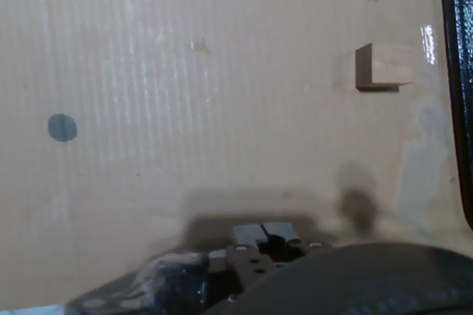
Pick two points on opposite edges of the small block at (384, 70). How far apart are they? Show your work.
Actual size ~ 3.0 cm
Opposite edges: (384, 44), (385, 87)
Size in pixels = sqrt((385 - 384)**2 + (87 - 44)**2) = 43 px
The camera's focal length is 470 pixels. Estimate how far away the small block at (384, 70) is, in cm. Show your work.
Depth = focal length * actual size / size in pixels = 470 * 3.0 / 43 = 32.8 cm
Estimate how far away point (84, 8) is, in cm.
35.9
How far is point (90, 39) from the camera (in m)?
0.359
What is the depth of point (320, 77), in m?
0.365
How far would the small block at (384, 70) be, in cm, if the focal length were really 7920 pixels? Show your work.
Depth = focal length * actual size / size in pixels = 7920 * 3.0 / 43 = 552.6 cm
